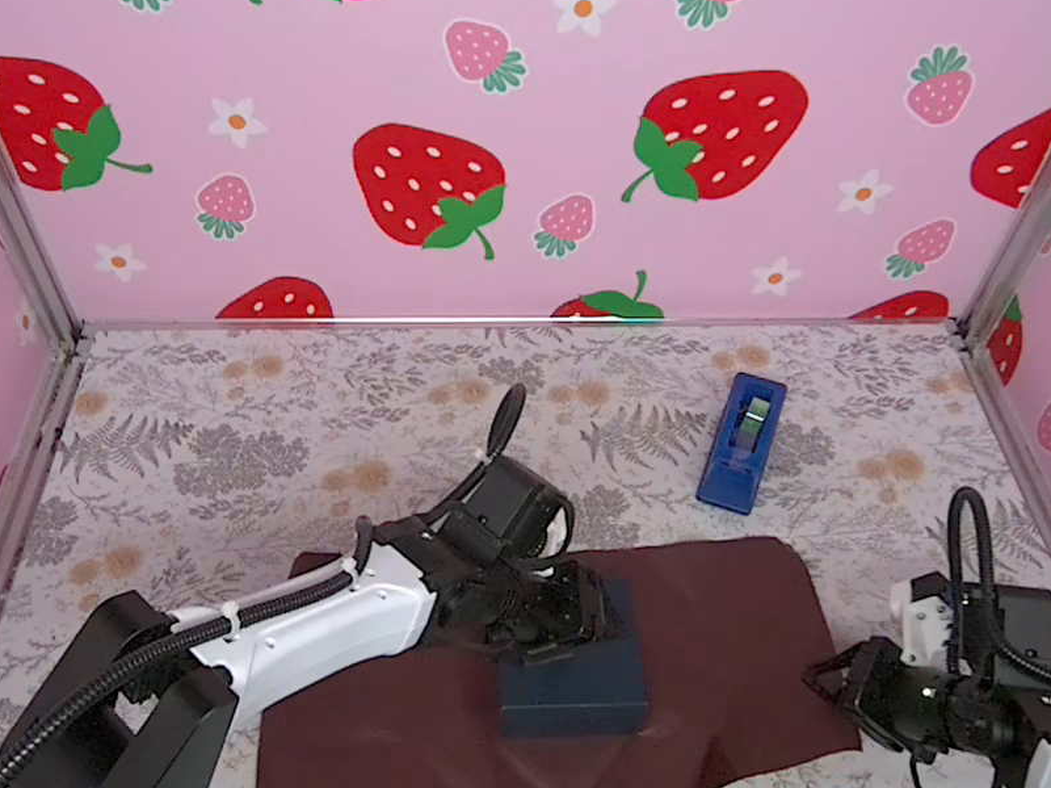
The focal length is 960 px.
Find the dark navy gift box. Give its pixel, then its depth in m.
(562, 698), 0.841 m
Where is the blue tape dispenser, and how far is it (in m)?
(735, 464), 1.020 m
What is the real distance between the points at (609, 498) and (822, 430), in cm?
27.9
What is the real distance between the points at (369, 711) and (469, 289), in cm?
56.2
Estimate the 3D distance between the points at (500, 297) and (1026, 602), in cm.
72.9
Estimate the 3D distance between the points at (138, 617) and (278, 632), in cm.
7.5
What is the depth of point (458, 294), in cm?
124.1
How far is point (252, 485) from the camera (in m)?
1.087
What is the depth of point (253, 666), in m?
0.503
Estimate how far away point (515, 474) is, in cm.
70.3
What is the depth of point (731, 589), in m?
0.960
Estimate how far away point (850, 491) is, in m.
1.080
